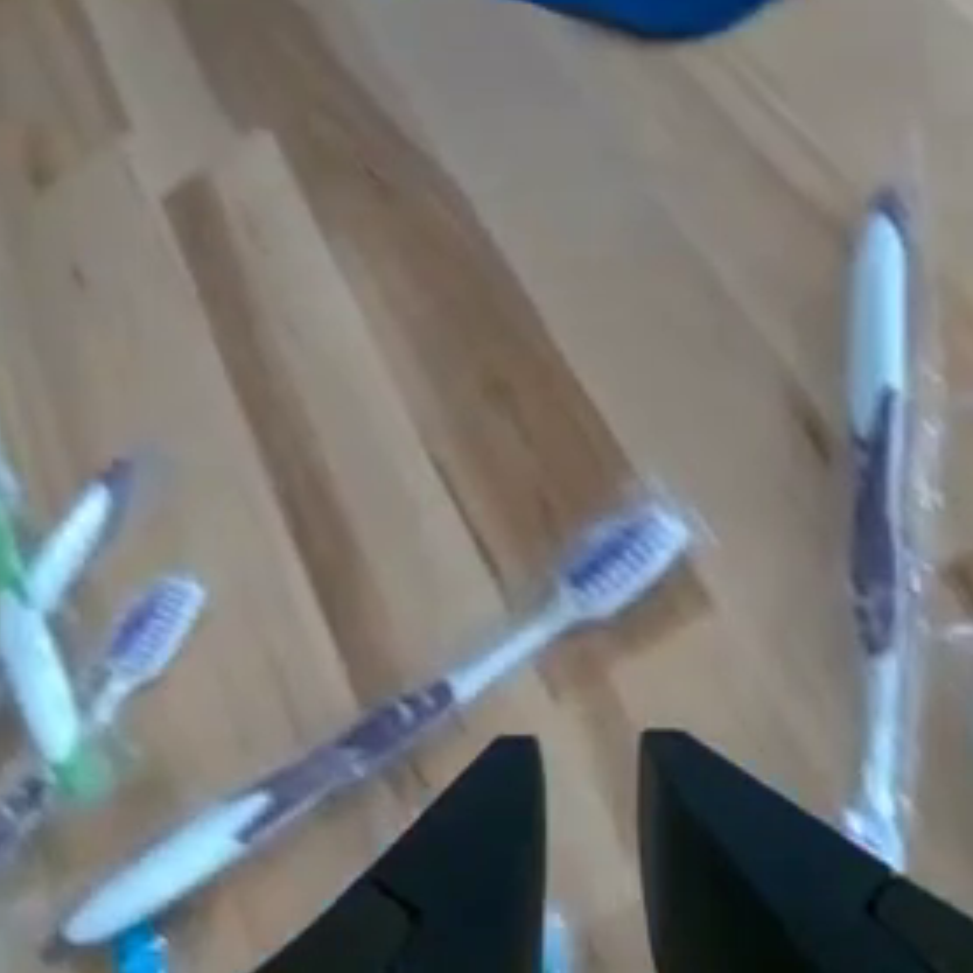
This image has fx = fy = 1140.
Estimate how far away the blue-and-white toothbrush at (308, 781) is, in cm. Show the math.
Real span ≈ 17.4 cm
Edges: (82, 943), (680, 516)
Span in pixels = √((680 − 82)² + (943 − 516)²) = 735 px
Depth = focal length × real span ÷ span in pixels = 1140 × 17.4 ÷ 735 = 27.0 cm
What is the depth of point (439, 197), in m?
0.34
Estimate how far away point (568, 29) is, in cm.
34.2
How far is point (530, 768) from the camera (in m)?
0.10
